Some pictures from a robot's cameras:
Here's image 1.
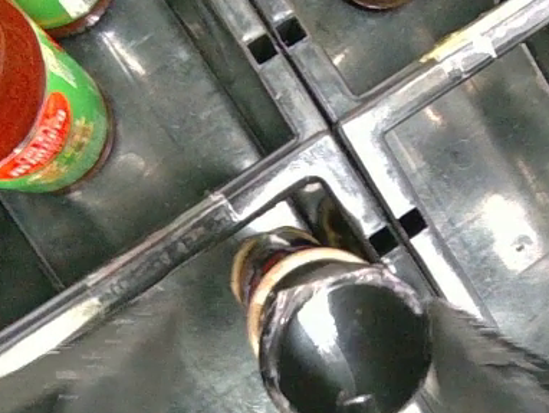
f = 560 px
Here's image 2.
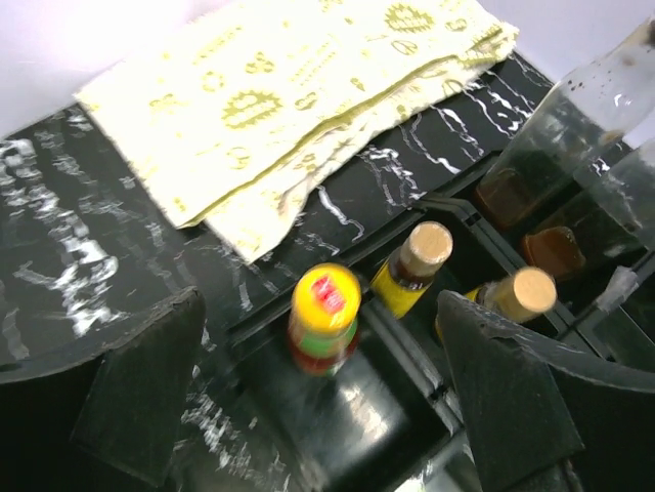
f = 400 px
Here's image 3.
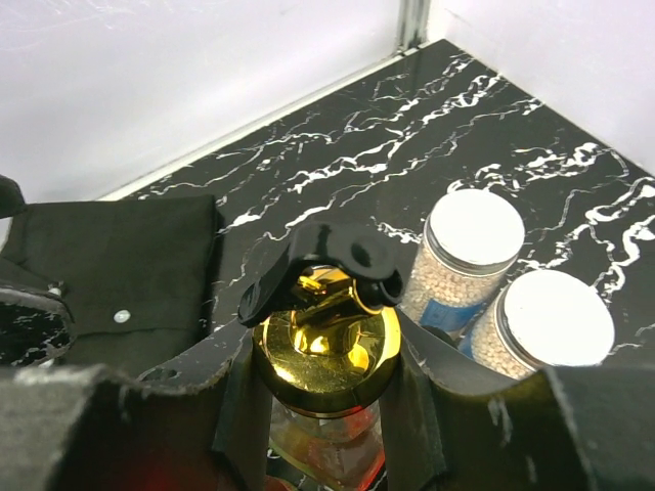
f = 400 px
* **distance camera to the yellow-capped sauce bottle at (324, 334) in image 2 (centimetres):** 20.8
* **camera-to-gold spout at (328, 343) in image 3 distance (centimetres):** 9.5
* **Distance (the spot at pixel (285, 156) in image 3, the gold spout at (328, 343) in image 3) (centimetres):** 40.6
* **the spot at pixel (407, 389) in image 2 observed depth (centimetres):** 33.5
